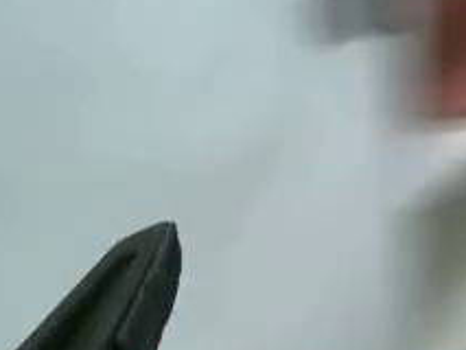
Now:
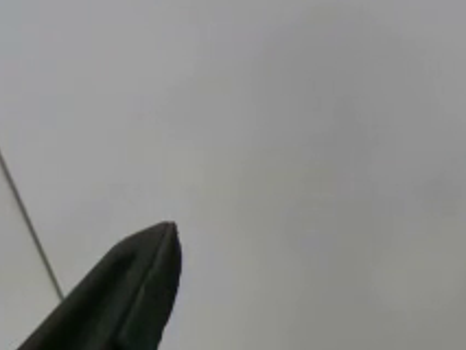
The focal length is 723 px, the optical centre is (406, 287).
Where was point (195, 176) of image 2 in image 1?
out of view
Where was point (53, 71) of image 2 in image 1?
out of view
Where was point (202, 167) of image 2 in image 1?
out of view
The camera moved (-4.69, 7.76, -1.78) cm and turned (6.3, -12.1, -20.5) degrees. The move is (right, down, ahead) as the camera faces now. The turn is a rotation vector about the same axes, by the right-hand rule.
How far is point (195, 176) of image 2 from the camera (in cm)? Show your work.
Match in image 1: out of view, so can't triangulate
Depth ≈ 34.0 cm
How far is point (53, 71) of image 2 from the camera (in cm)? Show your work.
Match in image 1: out of view, so can't triangulate
Depth ≈ 28.9 cm
